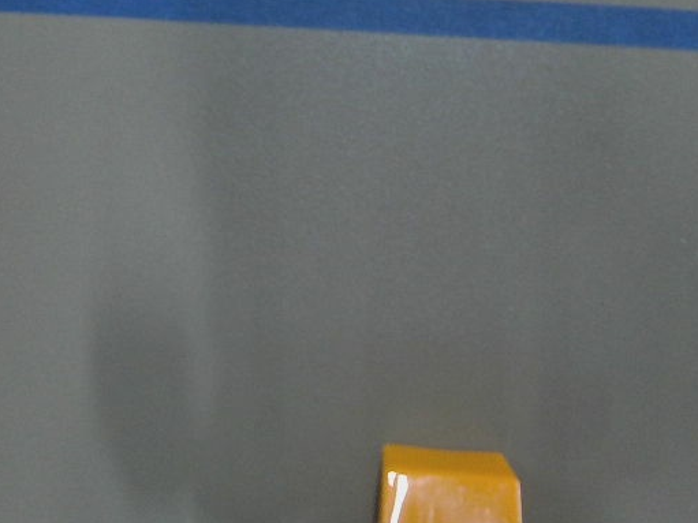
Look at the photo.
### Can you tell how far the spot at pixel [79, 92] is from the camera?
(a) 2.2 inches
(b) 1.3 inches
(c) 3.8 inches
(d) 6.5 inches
(d)

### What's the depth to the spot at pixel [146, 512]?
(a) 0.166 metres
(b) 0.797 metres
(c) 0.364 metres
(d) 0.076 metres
(a)

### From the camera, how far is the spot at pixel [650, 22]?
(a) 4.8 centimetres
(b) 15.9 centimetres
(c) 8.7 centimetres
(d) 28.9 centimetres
(b)

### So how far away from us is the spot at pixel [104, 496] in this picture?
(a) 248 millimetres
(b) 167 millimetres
(b)

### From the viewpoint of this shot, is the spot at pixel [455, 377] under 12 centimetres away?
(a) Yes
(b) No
(b)

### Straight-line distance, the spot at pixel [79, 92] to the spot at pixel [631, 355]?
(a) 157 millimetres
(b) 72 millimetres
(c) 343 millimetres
(a)

